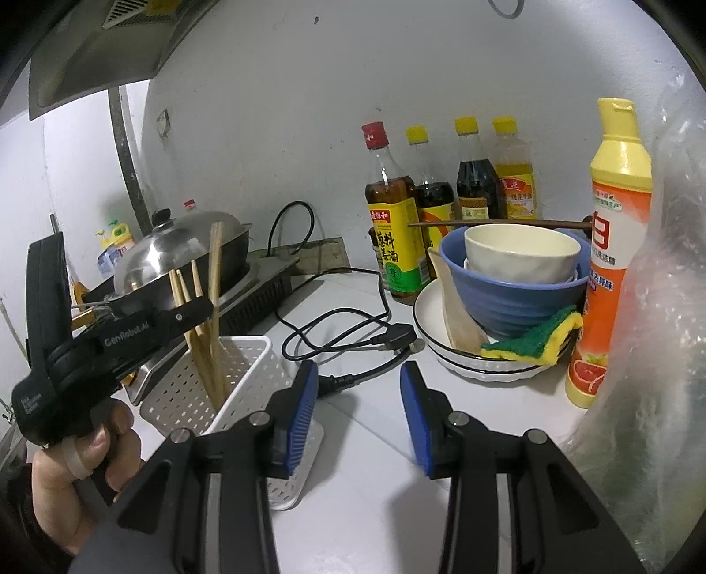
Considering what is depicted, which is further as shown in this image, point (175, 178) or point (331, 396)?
point (175, 178)

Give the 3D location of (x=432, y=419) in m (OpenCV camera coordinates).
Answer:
(0.025, 0.041, 0.080)

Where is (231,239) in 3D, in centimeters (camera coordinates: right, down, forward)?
(-19.9, -8.8, 39.0)

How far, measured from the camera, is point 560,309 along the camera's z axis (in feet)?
0.55

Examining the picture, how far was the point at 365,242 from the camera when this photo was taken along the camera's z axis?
0.54 metres

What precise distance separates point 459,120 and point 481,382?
31.9 cm

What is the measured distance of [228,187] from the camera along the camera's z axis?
2.082 ft

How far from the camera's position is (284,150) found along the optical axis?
501 mm

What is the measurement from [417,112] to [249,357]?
414mm

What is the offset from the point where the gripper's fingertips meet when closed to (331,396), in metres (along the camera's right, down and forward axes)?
(-0.030, 0.074, 0.152)

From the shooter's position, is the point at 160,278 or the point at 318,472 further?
the point at 160,278

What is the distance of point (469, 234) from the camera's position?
0.839 feet

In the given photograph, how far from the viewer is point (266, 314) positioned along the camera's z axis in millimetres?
486

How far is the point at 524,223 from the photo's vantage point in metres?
0.26

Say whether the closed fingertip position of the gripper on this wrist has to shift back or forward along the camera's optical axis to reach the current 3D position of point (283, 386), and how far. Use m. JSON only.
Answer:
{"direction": "forward", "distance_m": 0.063}

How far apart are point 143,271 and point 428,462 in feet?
1.47

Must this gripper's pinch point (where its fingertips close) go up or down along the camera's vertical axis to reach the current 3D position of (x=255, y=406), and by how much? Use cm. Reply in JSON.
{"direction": "down", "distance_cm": 3.7}

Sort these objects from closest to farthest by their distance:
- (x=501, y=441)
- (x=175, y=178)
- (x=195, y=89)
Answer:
(x=501, y=441) < (x=195, y=89) < (x=175, y=178)

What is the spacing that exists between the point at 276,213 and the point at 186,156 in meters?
0.43

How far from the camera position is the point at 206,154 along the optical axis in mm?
610

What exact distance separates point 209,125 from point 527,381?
858 mm

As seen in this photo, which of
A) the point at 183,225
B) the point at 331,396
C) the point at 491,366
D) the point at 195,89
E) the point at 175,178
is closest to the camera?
the point at 491,366

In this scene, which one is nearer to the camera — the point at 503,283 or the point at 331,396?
the point at 503,283

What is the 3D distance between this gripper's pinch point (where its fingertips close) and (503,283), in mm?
125

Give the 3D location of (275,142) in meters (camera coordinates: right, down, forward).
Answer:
(-0.178, -0.330, 0.500)

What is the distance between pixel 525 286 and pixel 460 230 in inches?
5.53

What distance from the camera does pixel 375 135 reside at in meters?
0.30
